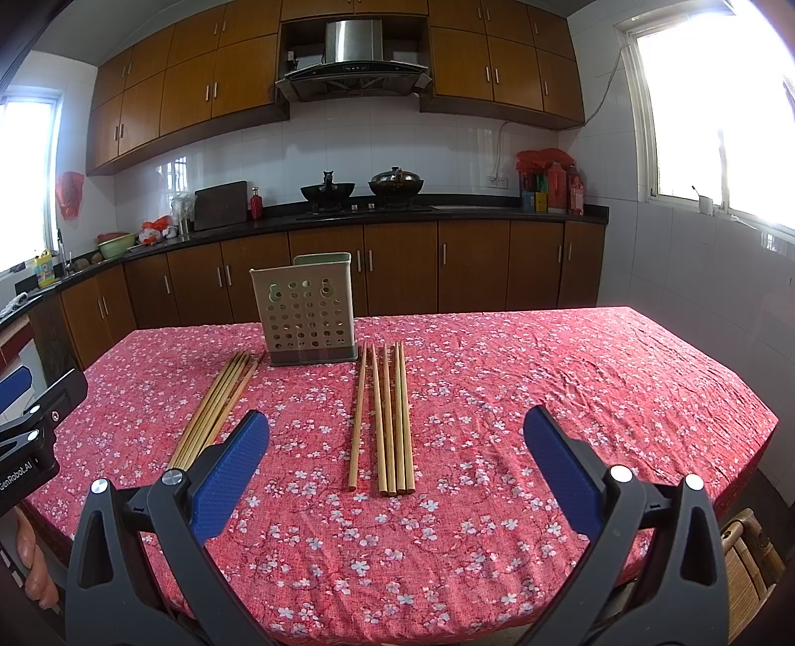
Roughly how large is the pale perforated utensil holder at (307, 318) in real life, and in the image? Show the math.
Physical size ≈ 16.0 cm
Edges: (299, 255), (312, 364)
Size in the image = sqrt((312 - 299)^2 + (364 - 255)^2) = 110 px
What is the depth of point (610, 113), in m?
1.260
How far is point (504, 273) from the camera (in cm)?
166.0
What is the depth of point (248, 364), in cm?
42.4
